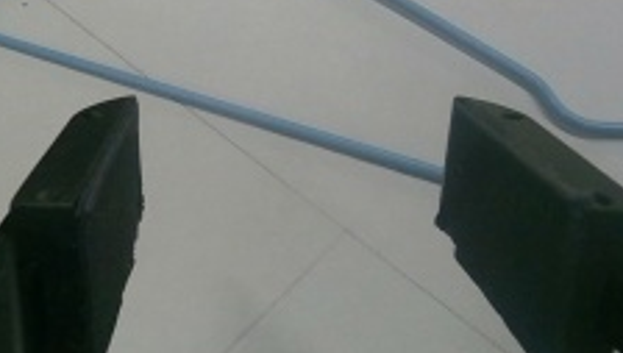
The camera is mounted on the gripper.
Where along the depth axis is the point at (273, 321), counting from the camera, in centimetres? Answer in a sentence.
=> The point at (273, 321) sits 18.8 centimetres from the camera.
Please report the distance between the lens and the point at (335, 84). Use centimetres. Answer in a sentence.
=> The point at (335, 84) lies at roughly 23.7 centimetres from the camera.
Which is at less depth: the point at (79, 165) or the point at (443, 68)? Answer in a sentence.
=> Between the point at (443, 68) and the point at (79, 165), the nearer to the camera turns out to be the point at (79, 165).
